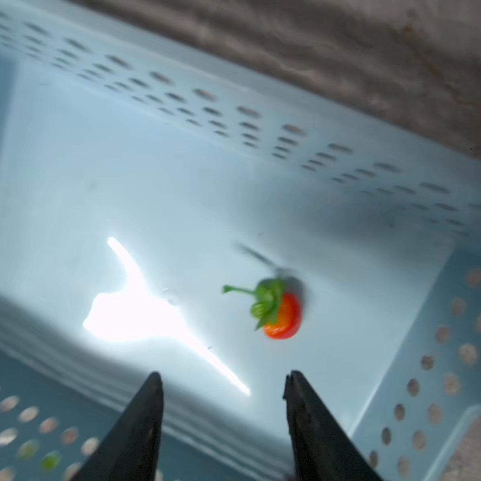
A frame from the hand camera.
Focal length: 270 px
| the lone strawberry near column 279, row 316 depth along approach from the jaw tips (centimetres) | 5.3 |
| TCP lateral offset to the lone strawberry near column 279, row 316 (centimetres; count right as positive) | 2.7 |
